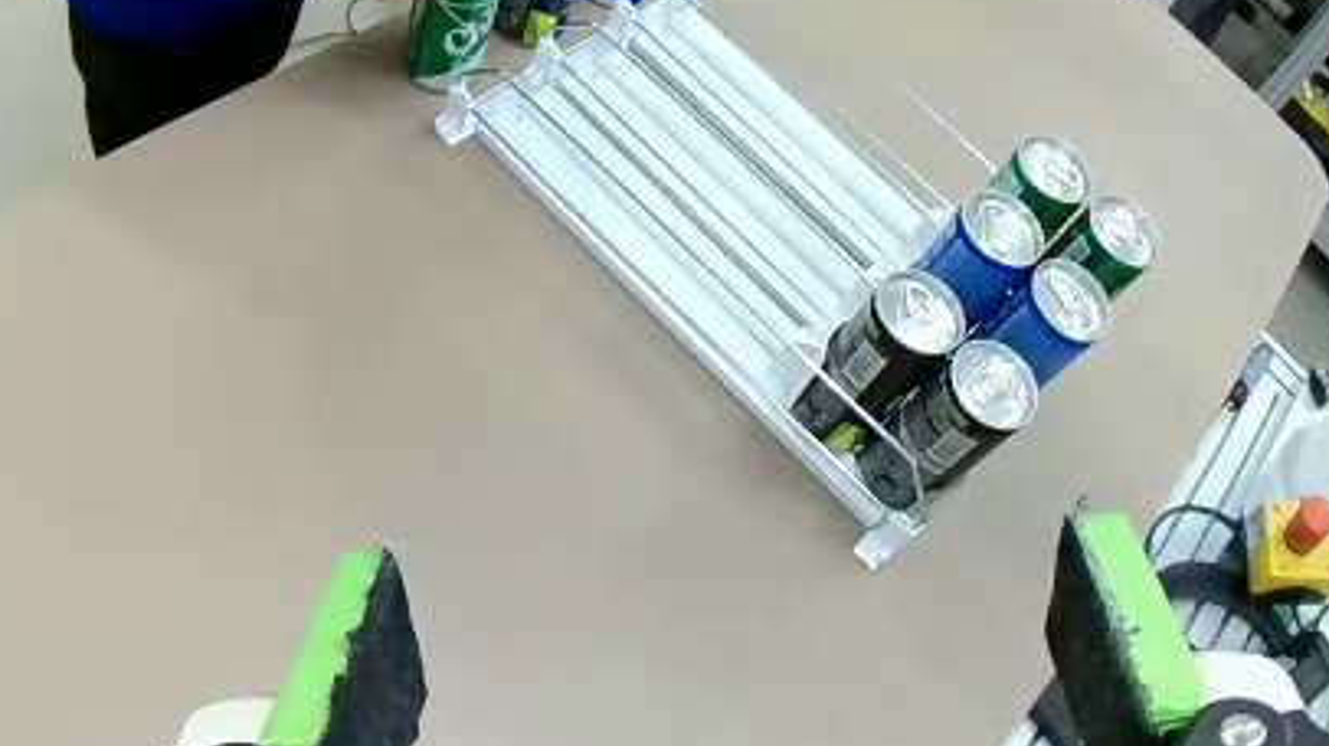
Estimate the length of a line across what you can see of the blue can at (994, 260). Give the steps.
Real size ≈ 5.0 cm
Edge pixels: (948, 226), (1021, 281)
Apparent size = √((1021 − 948)² + (281 − 226)²) = 91 px
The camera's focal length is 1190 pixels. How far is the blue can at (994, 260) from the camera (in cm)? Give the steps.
Distance = focal length × real size / apparent size = 1190 × 5.0 / 91 = 65.4 cm
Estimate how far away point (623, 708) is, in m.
0.564
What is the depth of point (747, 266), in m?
0.741
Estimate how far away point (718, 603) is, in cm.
61.3
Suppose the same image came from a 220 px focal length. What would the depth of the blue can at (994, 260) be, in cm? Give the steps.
Distance = focal length × real size / apparent size = 220 × 5.0 / 91 = 12.1 cm
